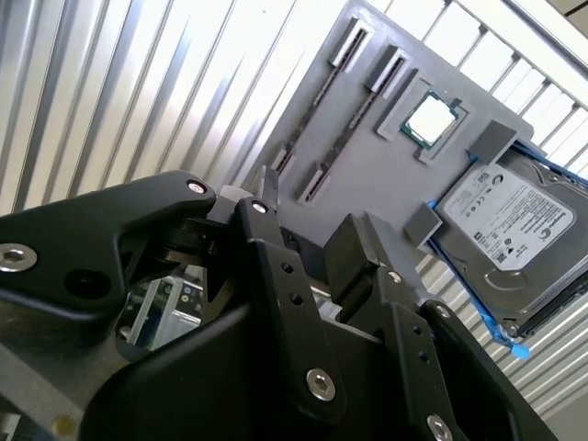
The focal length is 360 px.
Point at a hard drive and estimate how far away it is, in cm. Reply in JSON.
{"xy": [513, 236], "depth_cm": 26.4}
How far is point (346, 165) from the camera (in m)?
0.330
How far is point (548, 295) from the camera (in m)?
0.228
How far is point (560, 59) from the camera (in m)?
0.303
